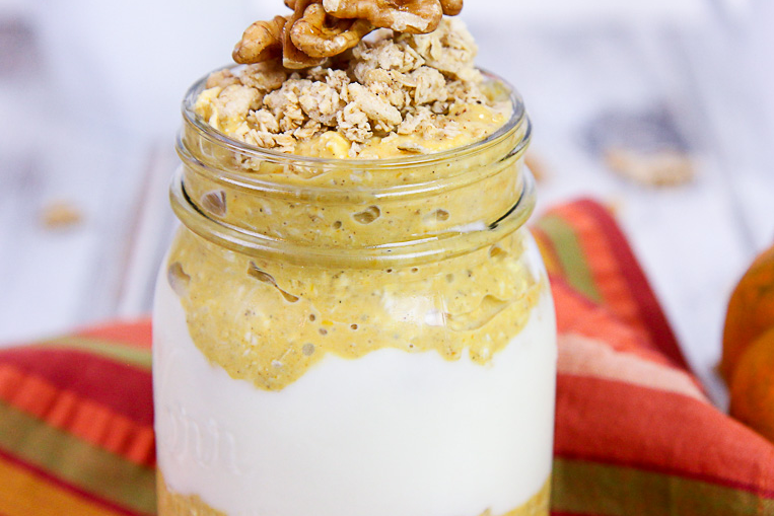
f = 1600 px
The estimated depth of the walnut piece at (348, 1) from the camera is 30.4 centimetres.
Pixel (259, 44) and the white yogurt layer at (355, 437) sit about 7.8 centimetres from each other.
The white yogurt layer at (355, 437) sits 30.7 centimetres from the camera.
The segment joining the granola topping at (362, 97) and the jar rim at (352, 191) has a length of 1.9 centimetres.
